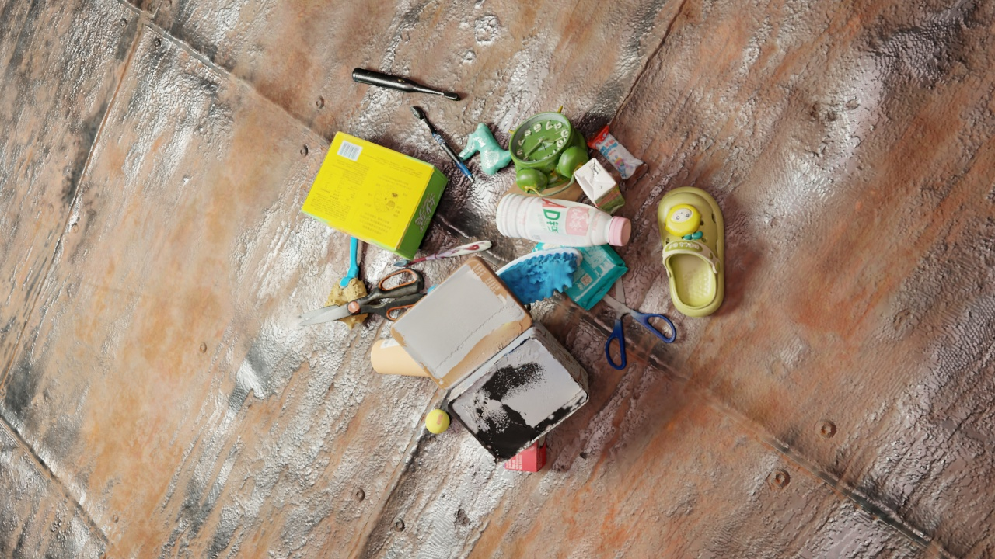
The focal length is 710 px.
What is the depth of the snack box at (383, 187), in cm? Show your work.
Opposite edges: (320, 167), (432, 216)
Physical size: about 20.9 cm
Size in pixels = sqrt((432 - 320)^2 + (216 - 167)^2) = 122 px
Depth = focal length * physical size / size in pixels = 710 * 20.9 / 122 = 121.6 cm
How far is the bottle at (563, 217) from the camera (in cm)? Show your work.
Opposite edges: (495, 212), (631, 232)
Physical size: about 20.0 cm
Size in pixels = sqrt((631 - 495)^2 + (232 - 212)^2) = 137 px
Depth = focal length * physical size / size in pixels = 710 * 20.0 / 137 = 103.6 cm
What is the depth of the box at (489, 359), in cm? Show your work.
Opposite edges: (426, 295), (551, 429)
Physical size: about 26.6 cm
Size in pixels = sqrt((551 - 426)^2 + (429 - 295)^2) = 183 px
Depth = focal length * physical size / size in pixels = 710 * 26.6 / 183 = 103.2 cm
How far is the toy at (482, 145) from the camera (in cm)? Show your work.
Opposite edges: (469, 133), (504, 167)
Physical size: about 7.9 cm
Size in pixels = sqrt((504 - 469)^2 + (167 - 133)^2) = 49 px
Depth = focal length * physical size / size in pixels = 710 * 7.9 / 49 = 114.5 cm
